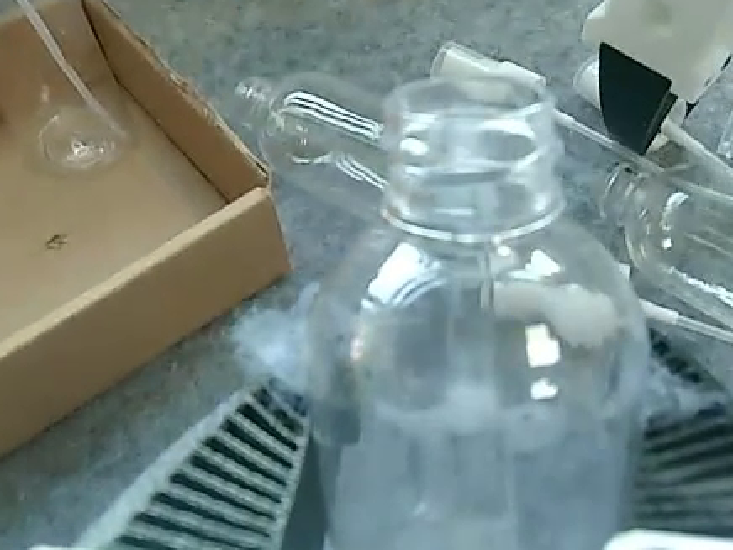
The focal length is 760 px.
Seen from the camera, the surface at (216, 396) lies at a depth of 23.8 centimetres.
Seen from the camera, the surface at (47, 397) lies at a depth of 22.9 centimetres.
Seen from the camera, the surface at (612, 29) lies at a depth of 22.7 centimetres.
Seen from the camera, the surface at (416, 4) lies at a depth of 34.3 centimetres.
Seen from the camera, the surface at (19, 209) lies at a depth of 29.1 centimetres.
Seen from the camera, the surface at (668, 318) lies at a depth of 23.5 centimetres.
